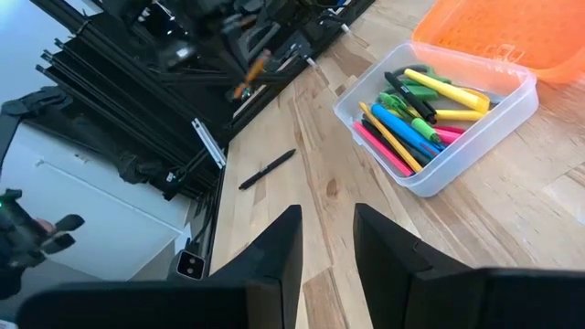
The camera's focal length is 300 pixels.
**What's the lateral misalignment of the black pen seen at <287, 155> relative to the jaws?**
Left 3.1 centimetres.

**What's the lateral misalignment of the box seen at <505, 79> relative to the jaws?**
Right 16.6 centimetres.

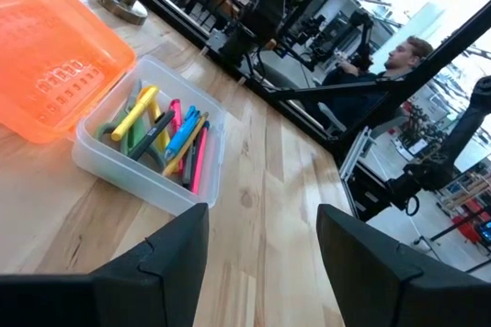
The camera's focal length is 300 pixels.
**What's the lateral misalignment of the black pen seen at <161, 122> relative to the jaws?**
Left 9.9 centimetres.

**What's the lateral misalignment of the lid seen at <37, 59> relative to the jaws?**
Left 21.1 centimetres.

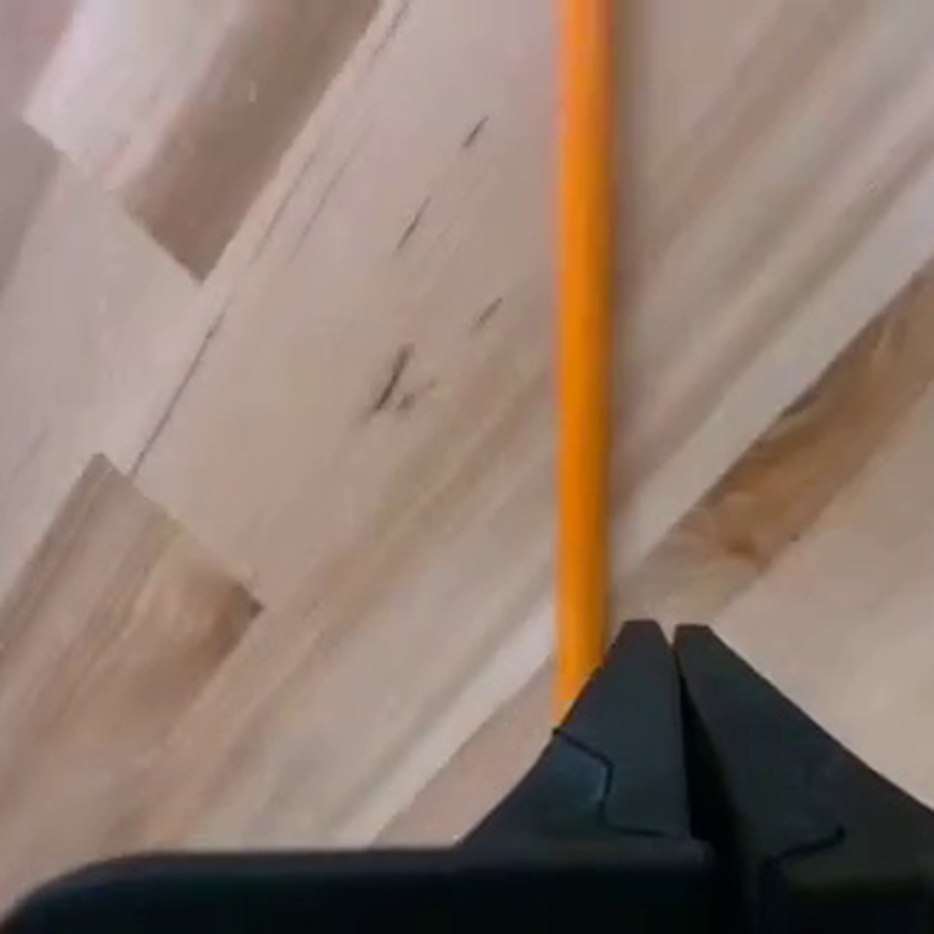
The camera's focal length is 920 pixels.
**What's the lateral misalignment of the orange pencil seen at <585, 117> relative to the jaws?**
Left 1.3 centimetres.

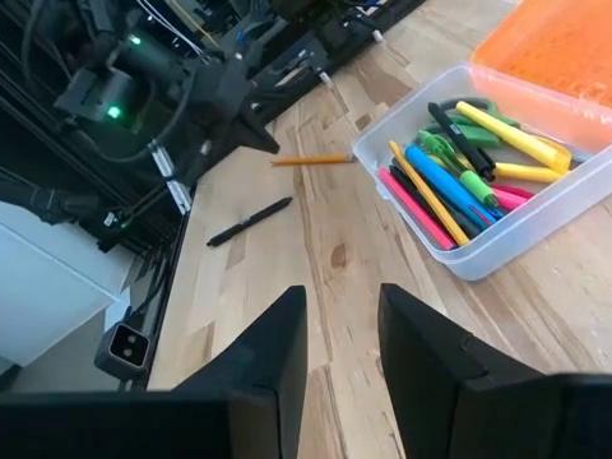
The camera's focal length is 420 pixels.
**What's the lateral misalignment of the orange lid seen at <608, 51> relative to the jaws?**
Right 22.3 centimetres.

